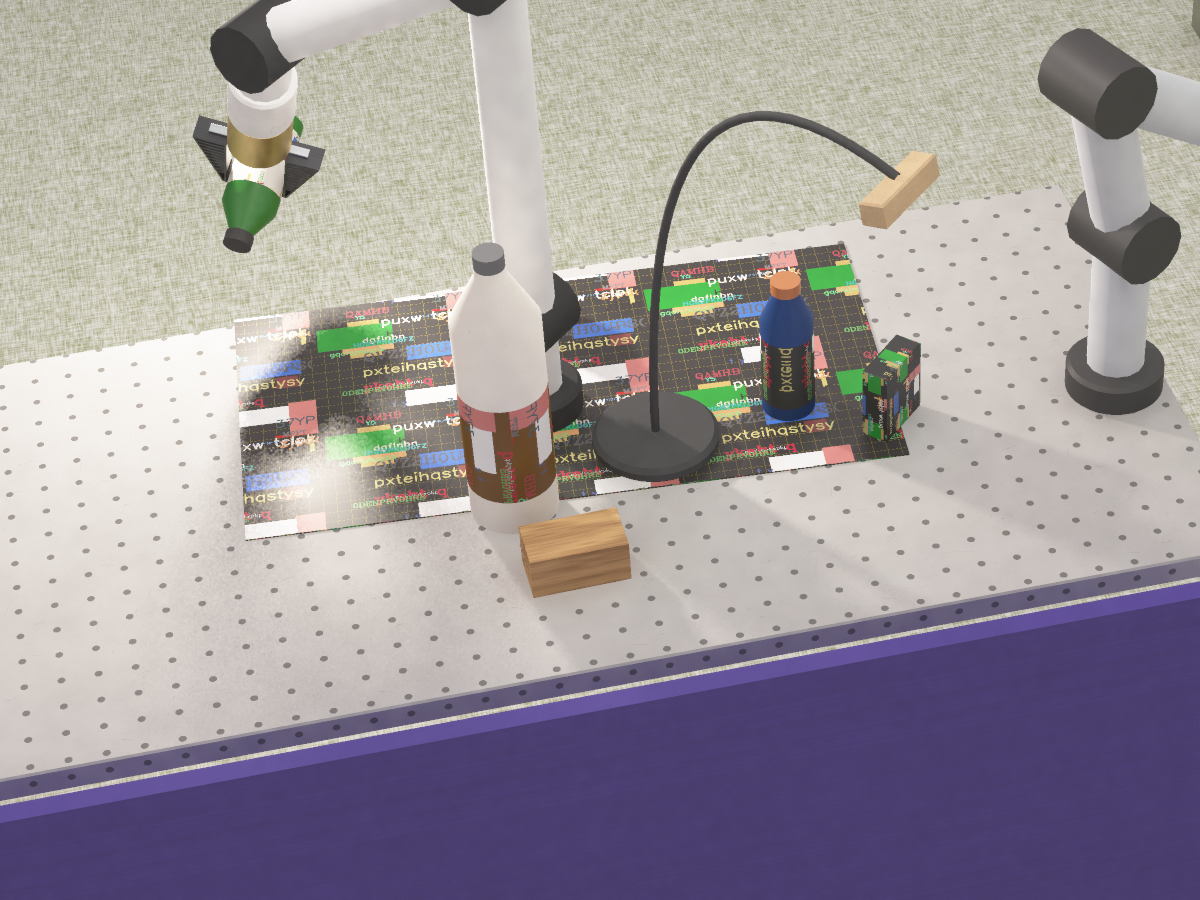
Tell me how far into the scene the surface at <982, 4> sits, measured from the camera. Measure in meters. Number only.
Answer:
4.76
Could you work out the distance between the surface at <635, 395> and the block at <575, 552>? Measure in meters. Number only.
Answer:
0.26
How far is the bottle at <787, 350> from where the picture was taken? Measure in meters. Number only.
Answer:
2.96
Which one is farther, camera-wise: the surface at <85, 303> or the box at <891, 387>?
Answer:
surface at <85, 303>
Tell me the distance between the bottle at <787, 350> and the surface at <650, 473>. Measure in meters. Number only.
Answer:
0.18
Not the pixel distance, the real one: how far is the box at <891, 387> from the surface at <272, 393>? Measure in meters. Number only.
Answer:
0.65
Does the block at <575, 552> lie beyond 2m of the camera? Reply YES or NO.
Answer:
YES.
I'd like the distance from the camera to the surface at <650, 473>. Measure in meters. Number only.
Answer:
2.95
